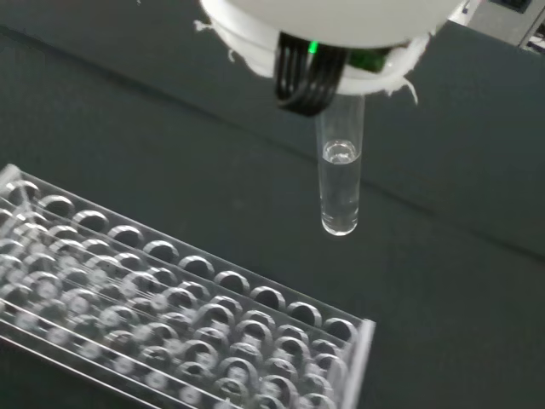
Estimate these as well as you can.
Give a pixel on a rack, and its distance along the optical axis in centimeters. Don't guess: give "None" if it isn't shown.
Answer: (x=171, y=327), 36.5 cm
